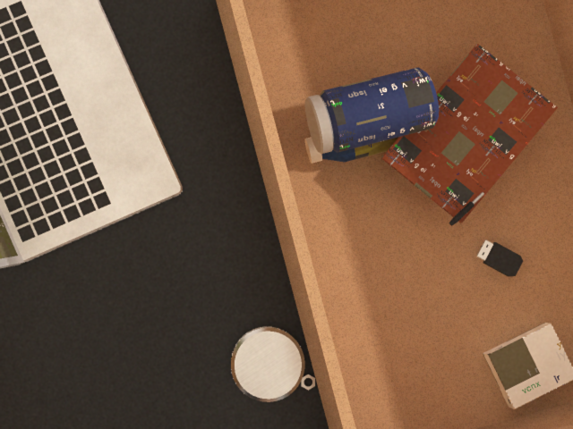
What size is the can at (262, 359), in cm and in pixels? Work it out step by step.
Actual span ~ 8.5 cm
Opposite edges: (241, 338), (294, 390)
Span in the image = sqrt((294 - 241)**2 + (390 - 338)**2) = 74 px
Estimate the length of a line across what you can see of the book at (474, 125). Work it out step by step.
Actual span ~ 17.2 cm
Opposite edges: (421, 190), (517, 75)
Span in the image = sqrt((517 - 421)**2 + (190 - 75)**2) = 150 px
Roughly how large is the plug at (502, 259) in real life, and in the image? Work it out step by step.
Actual span ~ 5.2 cm
Opposite edges: (480, 247), (518, 268)
Span in the image = sqrt((518 - 480)**2 + (268 - 247)**2) = 43 px
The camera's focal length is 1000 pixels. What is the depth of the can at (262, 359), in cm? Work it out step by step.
Depth = focal length * actual span / span in the image = 1000 * 8.5 / 74 = 114.9 cm
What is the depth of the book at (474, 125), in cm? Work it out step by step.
Depth = focal length * actual span / span in the image = 1000 * 17.2 / 150 = 114.7 cm
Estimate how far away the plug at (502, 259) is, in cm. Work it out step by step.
Depth = focal length * actual span / span in the image = 1000 * 5.2 / 43 = 120.9 cm
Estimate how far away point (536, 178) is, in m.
1.205
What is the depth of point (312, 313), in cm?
96.9
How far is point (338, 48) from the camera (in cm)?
120.2
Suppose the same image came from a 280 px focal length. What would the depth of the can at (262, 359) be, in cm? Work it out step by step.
Depth = focal length * actual span / span in the image = 280 * 8.5 / 74 = 32.2 cm
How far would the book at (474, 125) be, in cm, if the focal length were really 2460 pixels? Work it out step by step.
Depth = focal length * actual span / span in the image = 2460 * 17.2 / 150 = 282.1 cm
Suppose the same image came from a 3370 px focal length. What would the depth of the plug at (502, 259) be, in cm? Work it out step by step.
Depth = focal length * actual span / span in the image = 3370 * 5.2 / 43 = 407.5 cm
